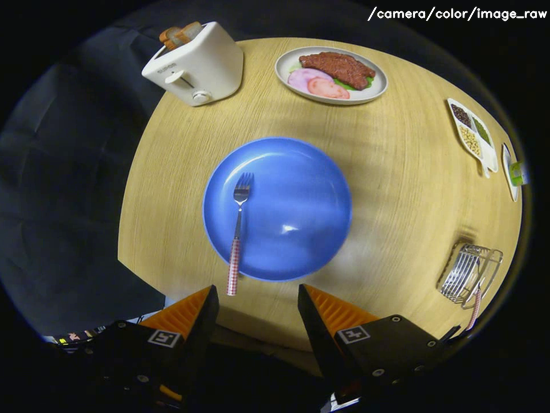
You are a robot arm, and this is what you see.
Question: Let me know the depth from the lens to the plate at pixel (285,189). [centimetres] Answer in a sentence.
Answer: It's roughly 26.3 centimetres from the lens.

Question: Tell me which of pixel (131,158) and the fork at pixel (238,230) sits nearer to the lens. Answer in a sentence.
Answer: The nearer one is the fork at pixel (238,230).

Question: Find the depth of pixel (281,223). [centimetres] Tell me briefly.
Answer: Around 26.2 centimetres.

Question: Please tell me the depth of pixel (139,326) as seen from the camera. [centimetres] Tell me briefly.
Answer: About 5.4 centimetres.

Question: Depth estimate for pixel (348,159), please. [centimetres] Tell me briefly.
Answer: Somewhere near 25.1 centimetres.

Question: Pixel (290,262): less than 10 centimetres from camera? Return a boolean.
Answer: false

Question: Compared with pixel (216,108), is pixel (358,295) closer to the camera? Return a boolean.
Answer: true

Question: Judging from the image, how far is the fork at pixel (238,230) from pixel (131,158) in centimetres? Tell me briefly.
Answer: roughly 74.8 centimetres

